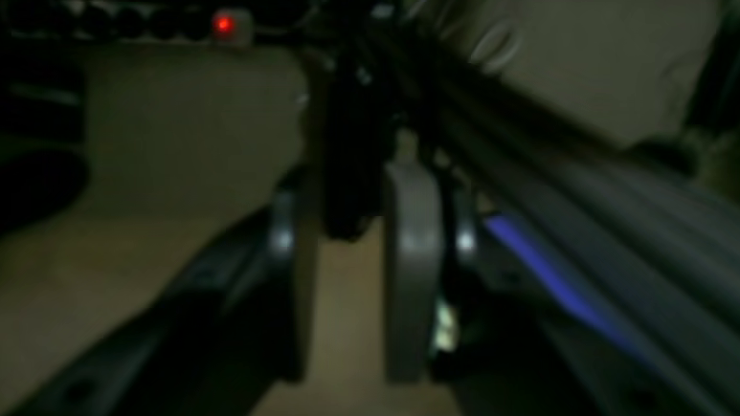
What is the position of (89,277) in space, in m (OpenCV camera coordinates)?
(-0.511, 0.128, 0.930)

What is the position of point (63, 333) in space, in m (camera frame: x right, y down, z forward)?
(-0.588, 0.241, 0.972)

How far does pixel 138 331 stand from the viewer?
0.223 ft

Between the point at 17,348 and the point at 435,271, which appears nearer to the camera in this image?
the point at 435,271

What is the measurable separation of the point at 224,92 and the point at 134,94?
0.14 meters

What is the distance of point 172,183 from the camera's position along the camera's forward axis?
2.902 feet

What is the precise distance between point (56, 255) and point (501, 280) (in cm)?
99.6

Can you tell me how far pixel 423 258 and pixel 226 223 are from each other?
89.8 cm

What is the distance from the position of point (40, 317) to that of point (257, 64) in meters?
0.62

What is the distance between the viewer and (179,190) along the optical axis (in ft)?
2.93

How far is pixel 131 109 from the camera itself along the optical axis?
2.663ft

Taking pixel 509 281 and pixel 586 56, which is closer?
pixel 509 281

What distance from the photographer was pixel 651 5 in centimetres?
82.6

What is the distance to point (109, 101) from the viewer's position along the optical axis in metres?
0.80

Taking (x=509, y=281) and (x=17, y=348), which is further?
(x=17, y=348)

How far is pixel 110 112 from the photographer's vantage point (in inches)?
31.75

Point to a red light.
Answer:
(225, 26)

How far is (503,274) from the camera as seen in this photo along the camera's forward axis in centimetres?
8.6
